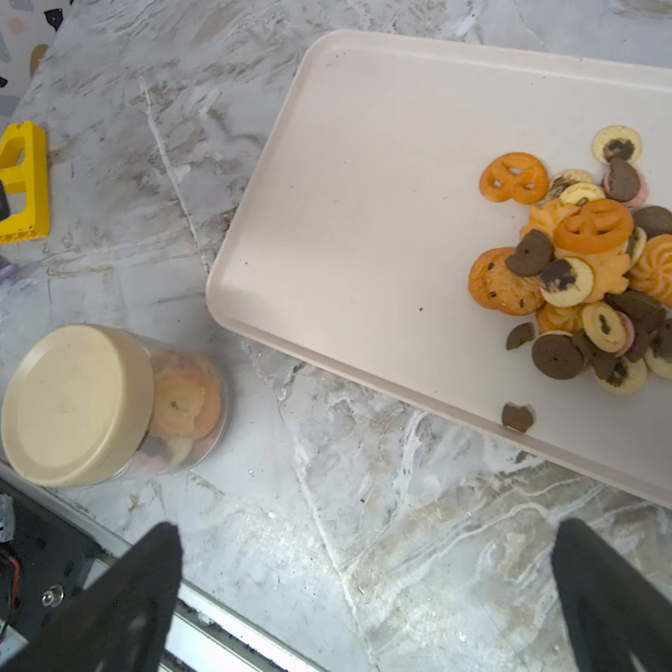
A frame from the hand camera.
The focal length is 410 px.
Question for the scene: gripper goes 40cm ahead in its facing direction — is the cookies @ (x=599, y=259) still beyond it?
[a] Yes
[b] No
b
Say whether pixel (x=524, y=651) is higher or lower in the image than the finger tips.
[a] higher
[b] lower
b
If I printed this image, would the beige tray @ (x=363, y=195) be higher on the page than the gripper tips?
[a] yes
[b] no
a
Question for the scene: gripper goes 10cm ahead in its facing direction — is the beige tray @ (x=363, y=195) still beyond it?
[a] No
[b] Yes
b
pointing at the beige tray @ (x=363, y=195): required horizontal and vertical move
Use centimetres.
0.7cm to the left, 1.3cm up.
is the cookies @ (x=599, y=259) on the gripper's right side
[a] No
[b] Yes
b
